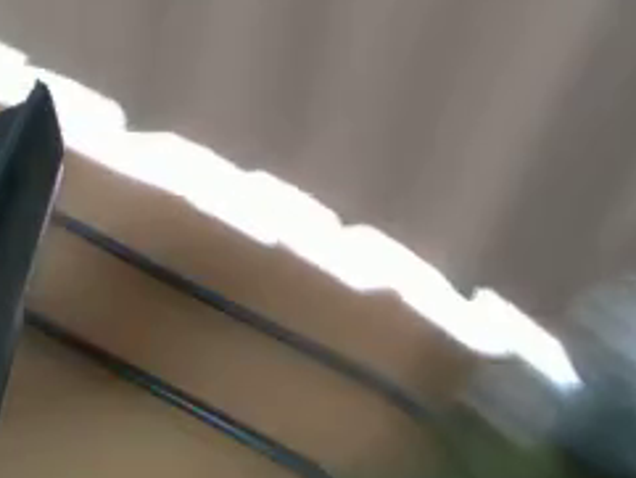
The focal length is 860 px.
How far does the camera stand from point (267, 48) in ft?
3.703

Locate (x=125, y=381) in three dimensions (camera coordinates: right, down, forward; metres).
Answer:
(-0.234, 0.173, 1.073)

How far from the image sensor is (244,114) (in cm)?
122.5

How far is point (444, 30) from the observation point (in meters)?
1.009

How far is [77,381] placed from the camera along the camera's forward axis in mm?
1063

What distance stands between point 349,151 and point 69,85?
45.2 centimetres

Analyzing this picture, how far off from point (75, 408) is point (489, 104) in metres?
0.619

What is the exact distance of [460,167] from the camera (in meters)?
1.133

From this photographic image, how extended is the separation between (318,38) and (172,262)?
37.2 cm

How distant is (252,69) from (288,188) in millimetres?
194

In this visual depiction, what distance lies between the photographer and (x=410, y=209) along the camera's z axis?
1.213 meters

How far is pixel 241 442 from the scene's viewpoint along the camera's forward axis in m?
1.052

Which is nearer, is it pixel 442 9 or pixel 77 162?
pixel 442 9

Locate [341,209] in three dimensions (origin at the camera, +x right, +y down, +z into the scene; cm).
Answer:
(3.7, -4.3, 126.7)

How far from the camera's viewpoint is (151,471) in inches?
39.75

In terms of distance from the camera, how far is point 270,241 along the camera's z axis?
49.48 inches

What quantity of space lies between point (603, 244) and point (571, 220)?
53 millimetres

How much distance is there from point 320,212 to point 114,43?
386mm

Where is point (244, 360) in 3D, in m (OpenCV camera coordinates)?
(-0.092, 0.154, 1.122)
